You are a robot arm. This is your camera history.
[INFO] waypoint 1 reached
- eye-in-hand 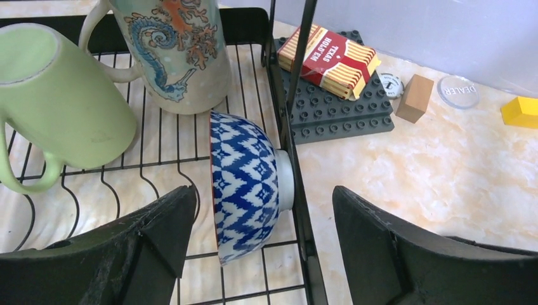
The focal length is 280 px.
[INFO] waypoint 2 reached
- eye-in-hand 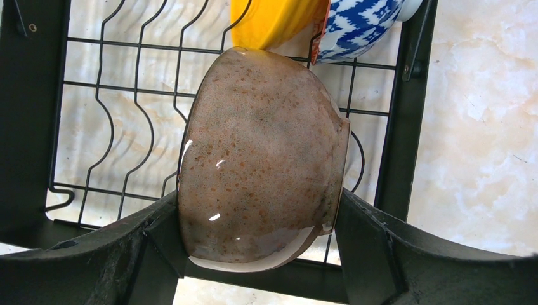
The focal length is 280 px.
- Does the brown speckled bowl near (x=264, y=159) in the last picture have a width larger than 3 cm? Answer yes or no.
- yes
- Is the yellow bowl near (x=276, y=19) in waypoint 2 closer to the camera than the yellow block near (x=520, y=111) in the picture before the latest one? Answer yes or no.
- yes
